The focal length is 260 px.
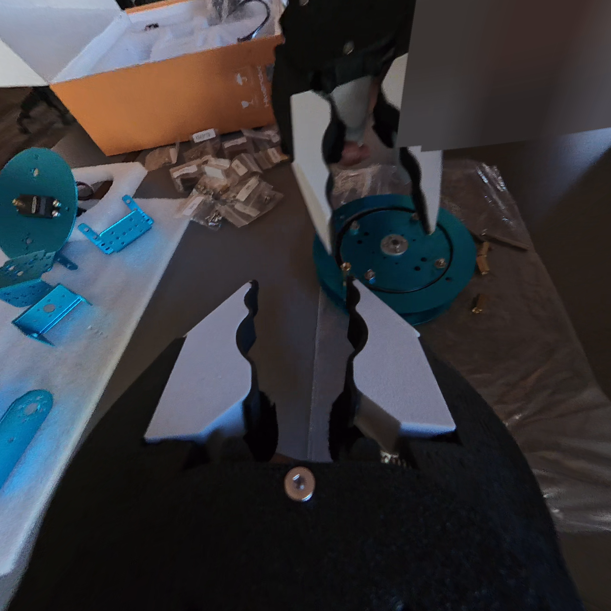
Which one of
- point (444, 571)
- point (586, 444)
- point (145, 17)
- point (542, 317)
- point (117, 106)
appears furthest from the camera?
point (145, 17)

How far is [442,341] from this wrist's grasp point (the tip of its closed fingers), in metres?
0.109

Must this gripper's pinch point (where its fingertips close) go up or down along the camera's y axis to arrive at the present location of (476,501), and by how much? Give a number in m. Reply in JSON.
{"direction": "down", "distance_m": 0.053}

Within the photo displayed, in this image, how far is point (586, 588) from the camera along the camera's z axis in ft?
0.385

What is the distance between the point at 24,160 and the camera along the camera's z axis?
0.265 meters

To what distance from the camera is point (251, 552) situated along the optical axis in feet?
0.136

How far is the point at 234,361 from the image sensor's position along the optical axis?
0.082 meters

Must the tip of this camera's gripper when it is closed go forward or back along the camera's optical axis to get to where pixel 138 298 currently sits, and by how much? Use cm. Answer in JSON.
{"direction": "forward", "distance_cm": 7.8}

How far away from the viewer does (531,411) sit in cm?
15.5

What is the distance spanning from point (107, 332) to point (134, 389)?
0.607 feet

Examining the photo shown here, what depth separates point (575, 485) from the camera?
0.136m

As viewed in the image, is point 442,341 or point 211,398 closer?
point 211,398

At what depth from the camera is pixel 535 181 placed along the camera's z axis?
249 mm

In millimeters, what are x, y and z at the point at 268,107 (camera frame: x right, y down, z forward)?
(-49, -263, 340)

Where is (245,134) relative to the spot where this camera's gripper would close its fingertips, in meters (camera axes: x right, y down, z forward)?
(-0.078, -0.207, 0.179)

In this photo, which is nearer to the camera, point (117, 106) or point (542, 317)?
point (542, 317)

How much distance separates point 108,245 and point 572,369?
15.57 inches

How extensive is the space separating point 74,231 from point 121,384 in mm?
183

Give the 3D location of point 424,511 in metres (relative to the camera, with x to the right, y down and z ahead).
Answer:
(0.021, 0.037, 0.046)

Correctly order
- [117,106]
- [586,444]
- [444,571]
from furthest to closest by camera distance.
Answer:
[117,106] → [586,444] → [444,571]

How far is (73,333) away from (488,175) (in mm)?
417

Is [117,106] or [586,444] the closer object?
[586,444]

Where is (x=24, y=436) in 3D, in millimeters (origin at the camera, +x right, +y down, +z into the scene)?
(-189, 88, 172)

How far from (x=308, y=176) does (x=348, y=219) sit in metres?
0.066

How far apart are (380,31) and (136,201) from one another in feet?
0.951

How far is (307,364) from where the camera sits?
0.185 meters

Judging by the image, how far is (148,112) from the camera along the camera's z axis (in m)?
0.331
